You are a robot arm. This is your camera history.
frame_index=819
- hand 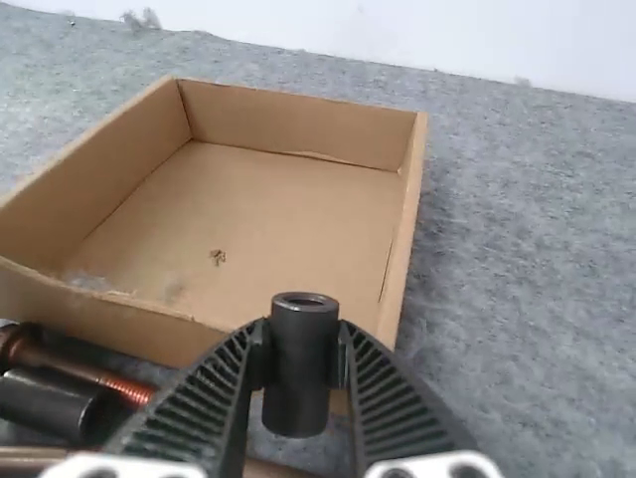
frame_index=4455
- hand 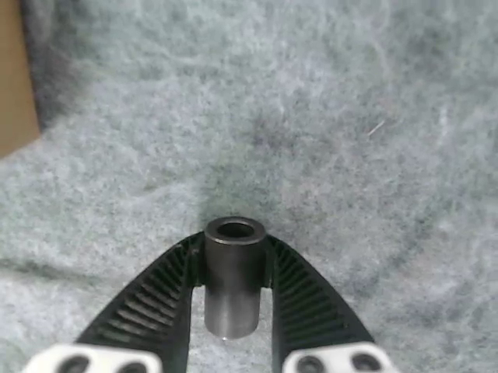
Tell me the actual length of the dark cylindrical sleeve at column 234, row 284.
0.039m
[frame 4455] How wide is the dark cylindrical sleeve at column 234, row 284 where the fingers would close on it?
0.019m
